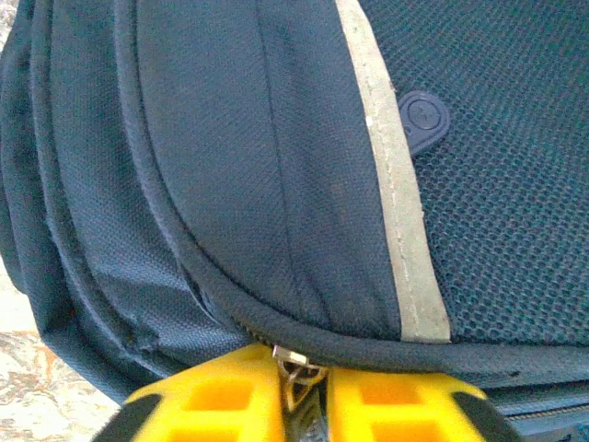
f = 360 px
distance camera the point at (x=287, y=183)
I need it in millimetres. Reply in plain English.
Answer: The camera is 97 millimeters from the point at (x=287, y=183).
What's farther from the viewpoint: the point at (x=289, y=95) or the point at (x=351, y=349)? Reply in plain English.
Answer: The point at (x=289, y=95) is further.
From the camera, how far is the point at (x=155, y=407) (millimetres)? Reply in plain English.
Answer: Around 61 millimeters.
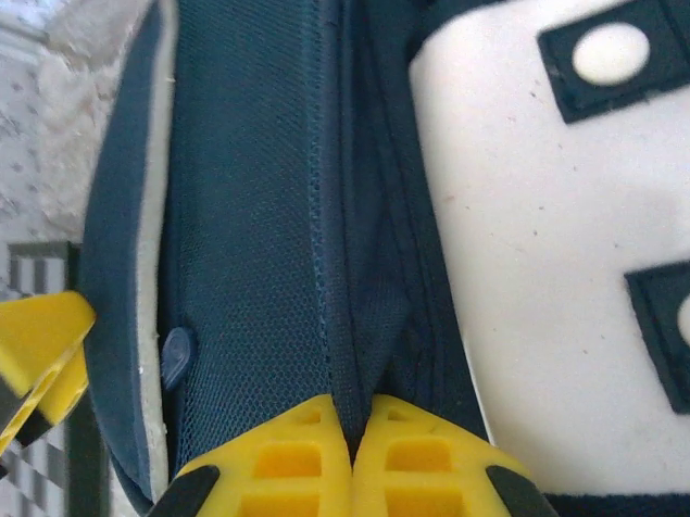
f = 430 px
distance camera the point at (x=613, y=197)
I need it in millimetres. Reply in plain English.
Answer: The camera is 81 millimeters from the point at (x=613, y=197).
What's farther from the viewpoint: the point at (x=71, y=90) or the point at (x=518, y=361)? Reply in plain English.
Answer: The point at (x=71, y=90) is further.
From the camera, how far is the point at (x=444, y=110) (millimetres)? Reply in plain English.
Answer: Around 100 millimeters.
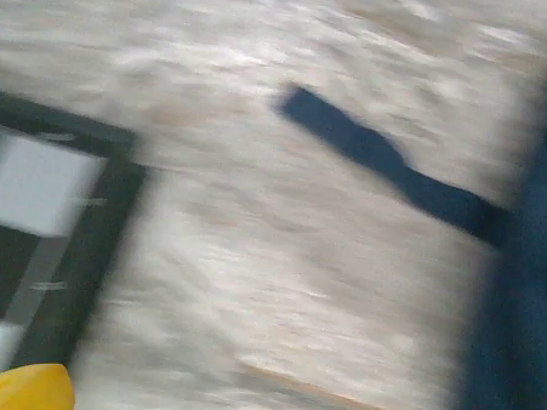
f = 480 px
distance camera the point at (x=332, y=73)
I need it in millimetres. Reply in plain English.
Answer: The camera is 307 millimeters from the point at (x=332, y=73).
What's farther from the viewpoint: the point at (x=370, y=5) or the point at (x=114, y=75)? Reply in plain English.
Answer: The point at (x=370, y=5) is further.
From the camera, how far is the point at (x=57, y=169) (millimetres)? Reply in plain English.
Answer: Around 219 millimeters.
